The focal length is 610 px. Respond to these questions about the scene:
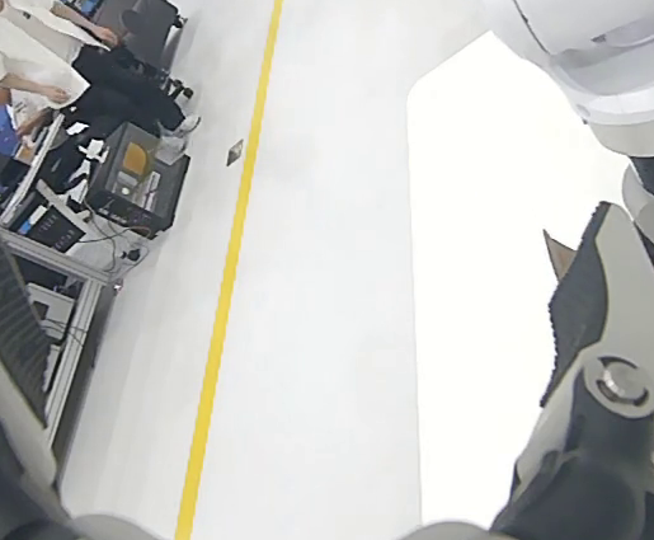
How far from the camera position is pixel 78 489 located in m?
2.755

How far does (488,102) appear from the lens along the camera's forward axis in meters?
0.725

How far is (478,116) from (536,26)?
0.502 meters

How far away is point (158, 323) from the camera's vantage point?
2.827 meters

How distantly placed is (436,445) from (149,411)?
215.6 centimetres

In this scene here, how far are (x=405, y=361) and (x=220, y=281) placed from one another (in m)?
1.133

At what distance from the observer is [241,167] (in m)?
2.812

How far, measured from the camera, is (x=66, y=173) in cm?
331.5

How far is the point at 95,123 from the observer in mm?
3519

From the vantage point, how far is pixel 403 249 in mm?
1774

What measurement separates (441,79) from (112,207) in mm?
2634

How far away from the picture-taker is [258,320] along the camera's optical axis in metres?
2.190

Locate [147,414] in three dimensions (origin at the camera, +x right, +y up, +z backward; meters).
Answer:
(-0.732, -0.591, -2.533)

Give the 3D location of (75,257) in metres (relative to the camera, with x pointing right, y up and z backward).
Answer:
(-1.453, 0.064, -3.435)

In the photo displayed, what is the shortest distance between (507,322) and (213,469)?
1648 mm

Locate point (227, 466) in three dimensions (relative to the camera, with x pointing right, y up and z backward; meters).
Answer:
(-0.314, -0.615, -1.993)

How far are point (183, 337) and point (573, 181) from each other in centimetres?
218.3

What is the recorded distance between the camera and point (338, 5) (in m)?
2.746
